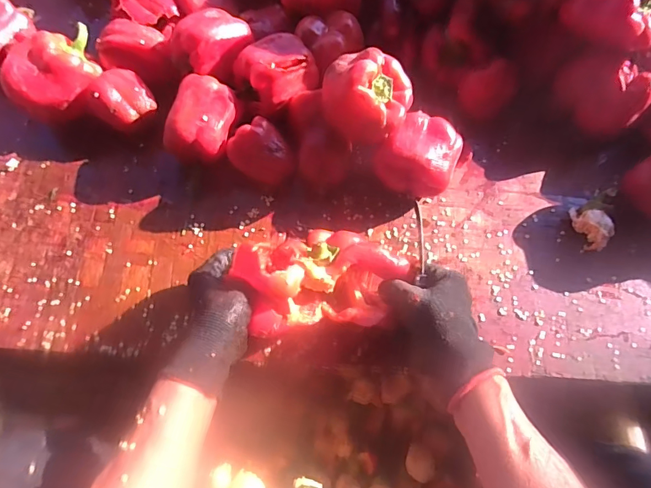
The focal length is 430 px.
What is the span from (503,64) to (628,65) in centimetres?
13.2

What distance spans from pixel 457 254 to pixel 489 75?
21.8 centimetres

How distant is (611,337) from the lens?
1.423 feet

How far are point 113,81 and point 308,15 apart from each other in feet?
0.79

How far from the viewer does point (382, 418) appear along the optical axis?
58.1 cm

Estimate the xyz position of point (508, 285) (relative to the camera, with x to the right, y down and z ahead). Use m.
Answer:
(0.199, 0.045, 0.458)

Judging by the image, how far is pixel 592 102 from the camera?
0.50 meters

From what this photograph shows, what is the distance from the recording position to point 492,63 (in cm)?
51.1

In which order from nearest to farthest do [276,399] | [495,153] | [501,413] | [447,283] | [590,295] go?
[501,413]
[447,283]
[590,295]
[495,153]
[276,399]

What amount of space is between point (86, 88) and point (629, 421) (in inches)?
27.99

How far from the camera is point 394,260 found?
1.365ft

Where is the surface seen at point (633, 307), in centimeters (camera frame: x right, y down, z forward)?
(32.8, 6.8, 44.6)

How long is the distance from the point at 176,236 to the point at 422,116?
0.992 feet

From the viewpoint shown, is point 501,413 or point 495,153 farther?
point 495,153

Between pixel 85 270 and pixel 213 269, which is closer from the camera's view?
pixel 213 269

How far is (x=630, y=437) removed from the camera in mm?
434

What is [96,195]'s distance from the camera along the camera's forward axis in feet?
1.67

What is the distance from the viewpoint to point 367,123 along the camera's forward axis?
1.416 feet

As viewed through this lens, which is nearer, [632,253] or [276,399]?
[632,253]

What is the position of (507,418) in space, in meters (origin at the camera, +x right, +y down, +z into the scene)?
(0.135, 0.130, 0.308)

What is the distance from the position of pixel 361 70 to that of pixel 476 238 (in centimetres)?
22.0

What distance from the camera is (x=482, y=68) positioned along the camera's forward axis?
0.52 m

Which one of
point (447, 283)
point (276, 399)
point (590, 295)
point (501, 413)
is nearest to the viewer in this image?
point (501, 413)
